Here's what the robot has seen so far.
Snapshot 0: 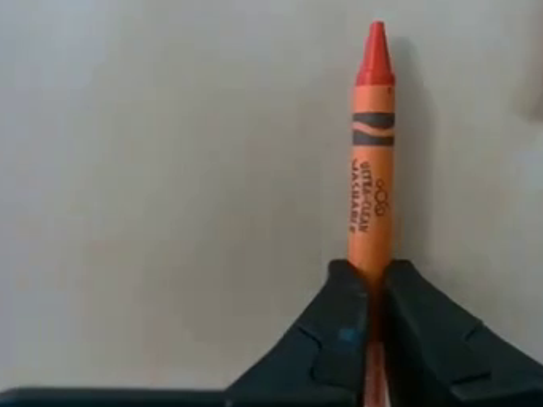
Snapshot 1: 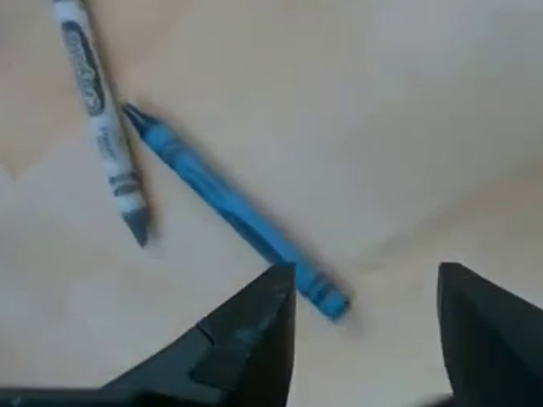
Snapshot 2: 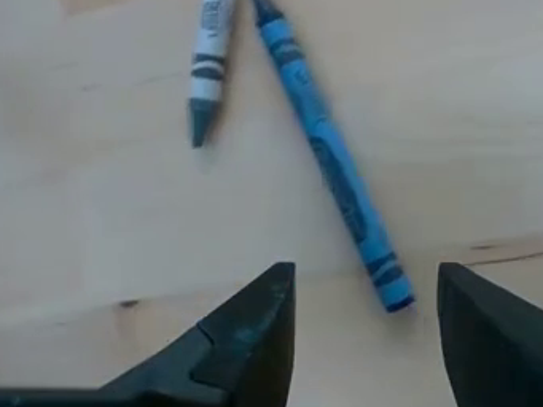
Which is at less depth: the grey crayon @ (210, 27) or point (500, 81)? Point (500, 81).
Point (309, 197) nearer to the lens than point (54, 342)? Yes.
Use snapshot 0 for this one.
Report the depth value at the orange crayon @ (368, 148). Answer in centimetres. About 10 cm.
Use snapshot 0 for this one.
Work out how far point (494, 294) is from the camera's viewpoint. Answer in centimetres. Close to 11 cm.
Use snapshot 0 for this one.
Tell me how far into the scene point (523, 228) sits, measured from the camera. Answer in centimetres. Its depth is about 10 cm.
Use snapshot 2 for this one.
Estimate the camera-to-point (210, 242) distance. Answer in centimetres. 15 cm or so.
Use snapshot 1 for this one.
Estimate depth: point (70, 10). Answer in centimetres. Approximately 16 cm.
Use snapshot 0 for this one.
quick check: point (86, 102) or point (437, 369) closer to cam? Looks like point (437, 369).
